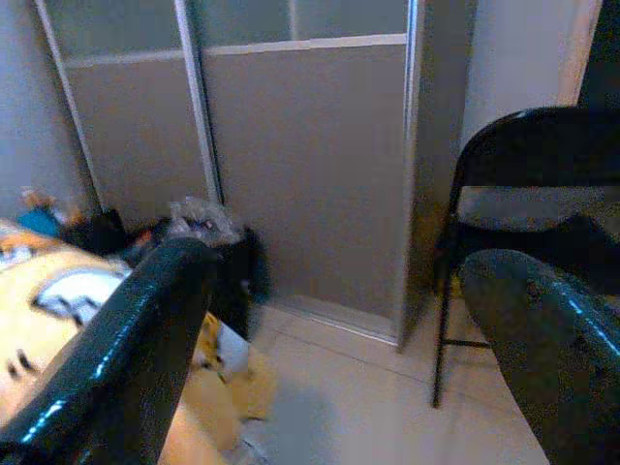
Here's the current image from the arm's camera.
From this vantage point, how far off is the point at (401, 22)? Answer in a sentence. It's about 33.2 inches away.
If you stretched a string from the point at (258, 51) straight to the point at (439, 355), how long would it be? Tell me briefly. Straight line: 34.7 inches.
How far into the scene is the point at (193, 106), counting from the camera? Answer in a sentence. It's about 44.7 inches away.
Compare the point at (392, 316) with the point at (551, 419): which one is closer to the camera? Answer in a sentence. The point at (551, 419) is closer.
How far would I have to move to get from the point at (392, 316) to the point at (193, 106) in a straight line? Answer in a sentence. I get 33.1 inches.
